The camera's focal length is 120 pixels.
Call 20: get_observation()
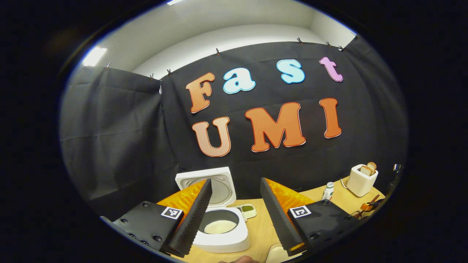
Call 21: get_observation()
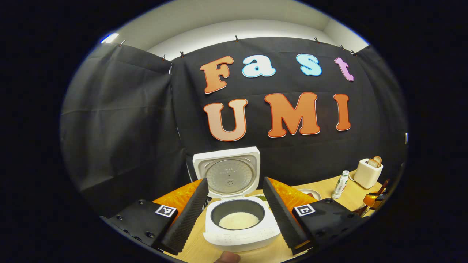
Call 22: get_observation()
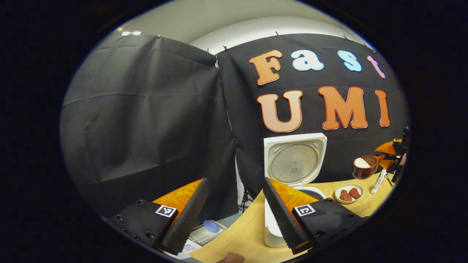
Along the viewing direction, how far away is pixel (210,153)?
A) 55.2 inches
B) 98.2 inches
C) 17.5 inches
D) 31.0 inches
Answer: D
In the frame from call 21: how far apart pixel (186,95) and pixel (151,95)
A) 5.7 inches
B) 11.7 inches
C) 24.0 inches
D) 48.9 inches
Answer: B
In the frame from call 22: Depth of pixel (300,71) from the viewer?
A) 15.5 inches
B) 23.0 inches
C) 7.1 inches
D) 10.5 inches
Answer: B
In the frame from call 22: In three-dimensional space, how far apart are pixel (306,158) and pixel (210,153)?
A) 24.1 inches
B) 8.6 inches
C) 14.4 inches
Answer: A
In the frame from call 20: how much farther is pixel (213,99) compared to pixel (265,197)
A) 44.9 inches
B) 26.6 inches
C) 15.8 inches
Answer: B
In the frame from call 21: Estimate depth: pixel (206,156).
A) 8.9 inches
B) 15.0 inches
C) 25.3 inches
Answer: B
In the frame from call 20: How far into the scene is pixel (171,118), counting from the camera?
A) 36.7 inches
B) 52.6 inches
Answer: A
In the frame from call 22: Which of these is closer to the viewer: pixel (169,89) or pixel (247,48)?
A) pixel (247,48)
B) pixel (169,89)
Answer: B
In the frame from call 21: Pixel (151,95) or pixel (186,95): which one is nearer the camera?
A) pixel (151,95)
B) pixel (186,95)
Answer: A
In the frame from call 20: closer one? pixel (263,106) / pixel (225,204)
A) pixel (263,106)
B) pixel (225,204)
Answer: B
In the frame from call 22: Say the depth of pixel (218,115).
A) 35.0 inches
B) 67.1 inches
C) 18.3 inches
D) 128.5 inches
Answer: A
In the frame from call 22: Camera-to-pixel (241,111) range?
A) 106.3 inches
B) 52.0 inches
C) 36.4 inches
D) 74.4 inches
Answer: C
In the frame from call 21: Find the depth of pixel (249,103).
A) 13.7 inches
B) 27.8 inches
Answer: B
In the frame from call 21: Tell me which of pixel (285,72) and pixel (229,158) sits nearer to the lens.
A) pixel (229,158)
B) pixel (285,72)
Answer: A
